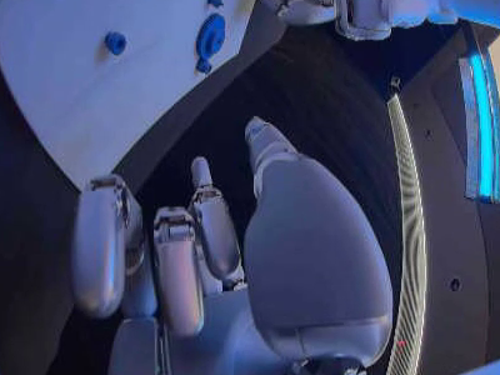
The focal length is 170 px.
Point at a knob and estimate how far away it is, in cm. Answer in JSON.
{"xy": [210, 34], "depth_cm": 20.3}
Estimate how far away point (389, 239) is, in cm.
103.3
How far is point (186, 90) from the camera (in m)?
0.266
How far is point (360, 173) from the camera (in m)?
1.134
